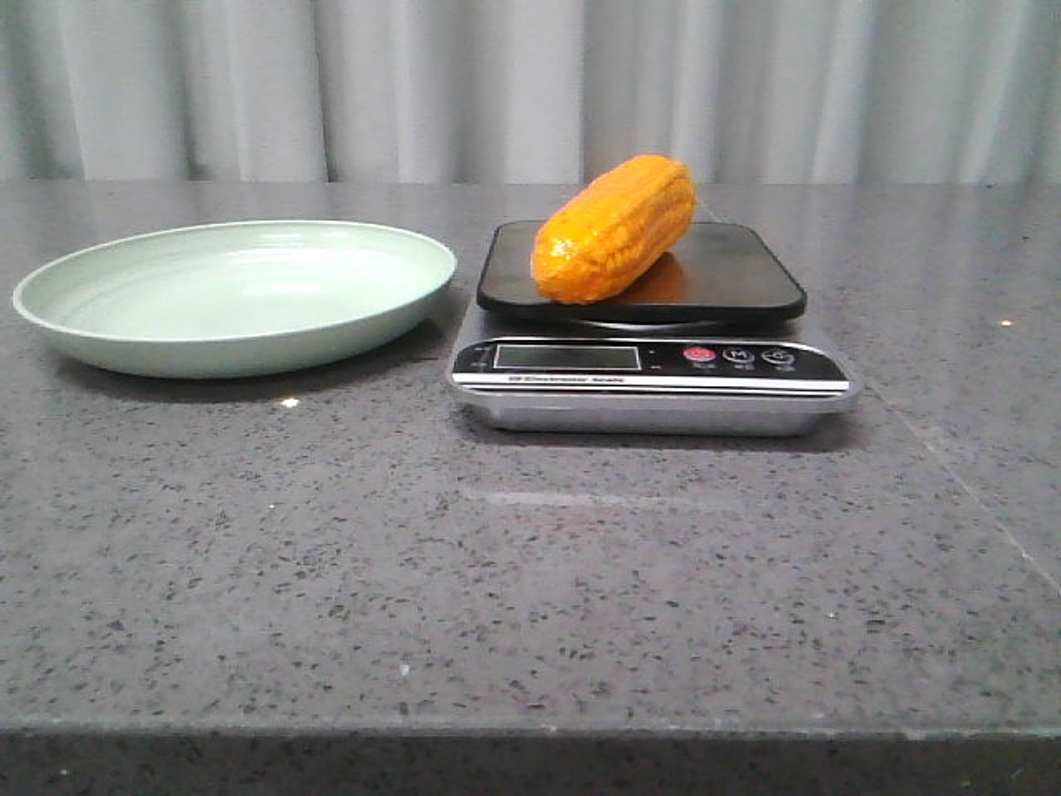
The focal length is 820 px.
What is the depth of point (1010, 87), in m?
0.727
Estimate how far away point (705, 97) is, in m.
0.738
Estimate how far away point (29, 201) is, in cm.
78.9
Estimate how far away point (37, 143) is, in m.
0.811
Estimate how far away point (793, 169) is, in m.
0.814
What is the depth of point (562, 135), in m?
0.742
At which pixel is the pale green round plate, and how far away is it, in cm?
(136, 304), 42.5 cm
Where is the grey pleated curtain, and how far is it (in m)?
(95, 93), 0.734 m
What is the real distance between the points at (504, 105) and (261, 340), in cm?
52.9
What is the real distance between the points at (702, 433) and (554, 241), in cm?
8.8
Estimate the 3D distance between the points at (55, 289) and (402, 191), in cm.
41.6
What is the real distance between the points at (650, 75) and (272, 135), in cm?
36.0
